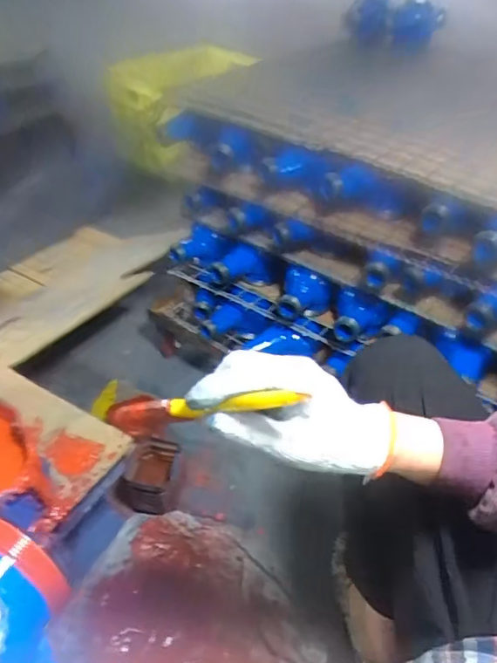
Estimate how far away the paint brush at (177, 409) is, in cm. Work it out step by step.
Opposite edges: (120, 430), (301, 393)
Physical size across the line of sight: about 13.6 cm
Size in the image = sqrt((301 - 120)^2 + (430 - 393)^2) = 185 px
Focal length: about 510 px
Distance from the camera = focal length * physical size / size in the image = 510 * 13.6 / 185 = 37.5 cm
